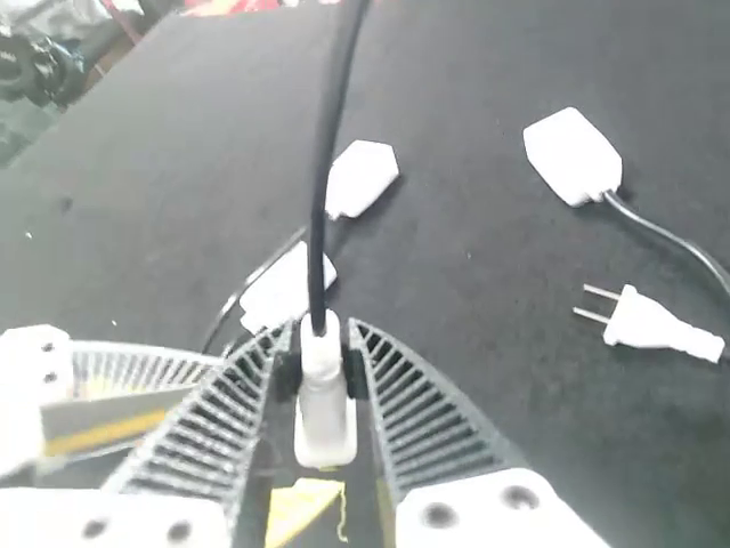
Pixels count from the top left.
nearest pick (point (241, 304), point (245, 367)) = point (245, 367)
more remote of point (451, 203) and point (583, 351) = point (451, 203)
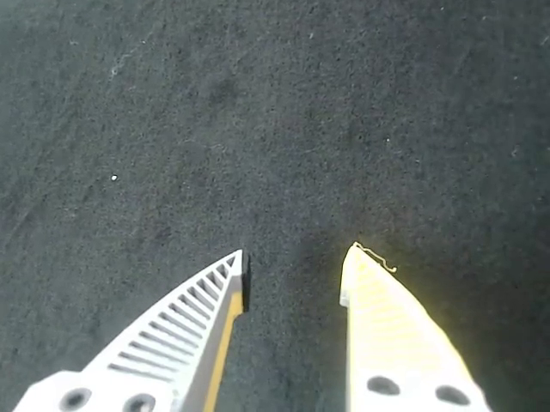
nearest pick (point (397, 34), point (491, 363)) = point (491, 363)
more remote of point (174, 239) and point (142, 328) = point (174, 239)
